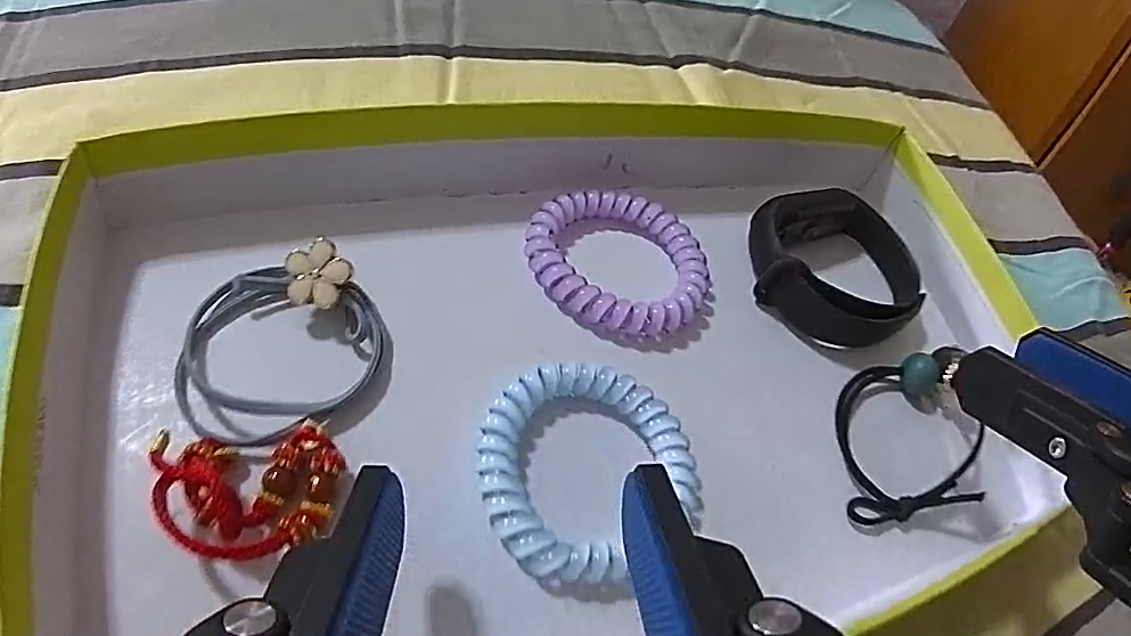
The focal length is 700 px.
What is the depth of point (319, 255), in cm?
16.5
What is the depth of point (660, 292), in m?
0.200
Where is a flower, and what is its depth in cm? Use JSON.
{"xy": [320, 274], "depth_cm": 16.5}
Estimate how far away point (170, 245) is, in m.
0.177
